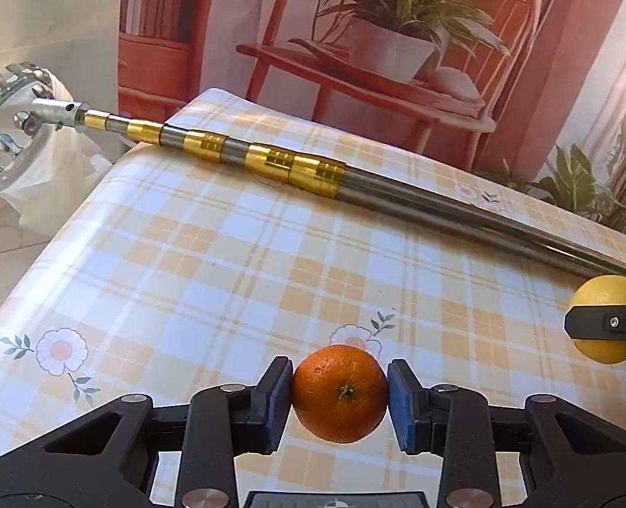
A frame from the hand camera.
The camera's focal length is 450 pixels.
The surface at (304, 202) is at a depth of 35.6cm.
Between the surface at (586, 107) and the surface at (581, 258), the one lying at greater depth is the surface at (586, 107).
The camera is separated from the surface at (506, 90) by 66.6cm.
